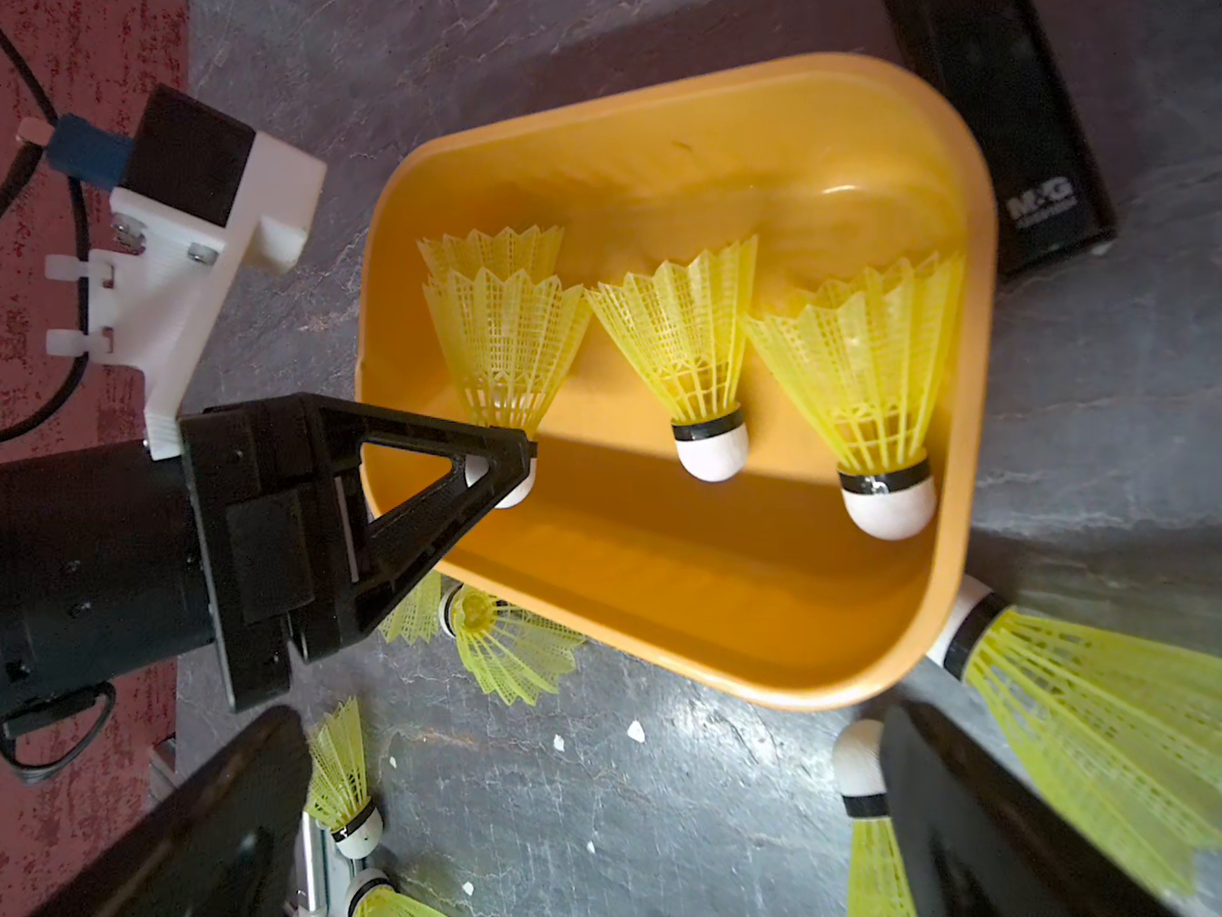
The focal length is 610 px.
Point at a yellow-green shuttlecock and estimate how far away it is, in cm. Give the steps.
Position in the image: (340, 802)
Endpoints: (323, 719), (353, 858)
Span in the image = √((353 - 323)² + (858 - 719)²) = 142 px
Actual span ≈ 8.1 cm
Distance from the camera = focal length · actual span / span in the image = 610 · 8.1 / 142 = 34.8 cm
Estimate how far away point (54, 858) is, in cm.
56.8
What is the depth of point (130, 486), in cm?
15.2
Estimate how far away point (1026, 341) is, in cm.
18.7
